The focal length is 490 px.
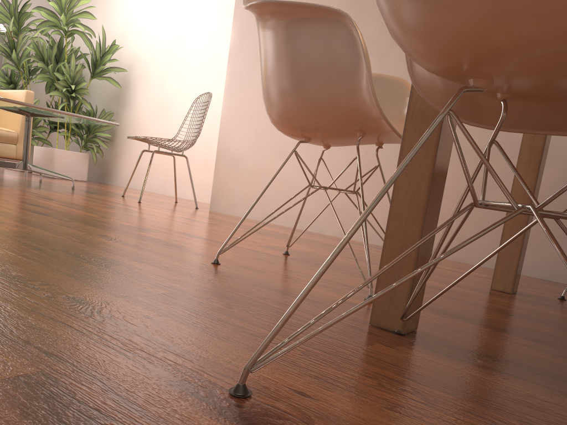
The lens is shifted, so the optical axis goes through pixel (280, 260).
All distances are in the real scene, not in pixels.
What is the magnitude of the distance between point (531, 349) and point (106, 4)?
241 inches

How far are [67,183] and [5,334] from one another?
431cm

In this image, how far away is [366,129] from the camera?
1346 mm

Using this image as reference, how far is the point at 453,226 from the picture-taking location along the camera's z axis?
2606 millimetres

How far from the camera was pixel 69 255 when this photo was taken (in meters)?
1.27

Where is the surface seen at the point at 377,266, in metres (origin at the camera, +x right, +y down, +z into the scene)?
(0.39, 0.03, 1.94)

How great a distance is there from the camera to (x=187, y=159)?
3.71 m

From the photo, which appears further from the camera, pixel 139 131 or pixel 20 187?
pixel 139 131

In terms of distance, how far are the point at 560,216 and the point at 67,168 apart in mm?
5400

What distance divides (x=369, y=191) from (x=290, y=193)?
22.7 inches

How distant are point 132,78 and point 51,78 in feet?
3.02

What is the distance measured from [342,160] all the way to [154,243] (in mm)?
1641

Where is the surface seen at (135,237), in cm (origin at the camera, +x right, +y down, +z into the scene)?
(-52, -8, 176)

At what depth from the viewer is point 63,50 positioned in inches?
210

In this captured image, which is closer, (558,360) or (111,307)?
(111,307)

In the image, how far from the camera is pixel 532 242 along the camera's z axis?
2.38 m

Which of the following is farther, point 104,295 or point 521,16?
point 104,295

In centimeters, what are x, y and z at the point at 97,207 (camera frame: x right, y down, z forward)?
(-100, -29, 269)

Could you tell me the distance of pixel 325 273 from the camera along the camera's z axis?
5.23 feet

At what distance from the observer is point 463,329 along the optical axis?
1094 millimetres

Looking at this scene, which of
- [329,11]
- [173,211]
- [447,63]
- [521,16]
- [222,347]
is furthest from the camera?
[173,211]

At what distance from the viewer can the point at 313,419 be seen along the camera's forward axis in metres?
0.56

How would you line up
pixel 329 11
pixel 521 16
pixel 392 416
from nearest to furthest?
pixel 521 16, pixel 392 416, pixel 329 11
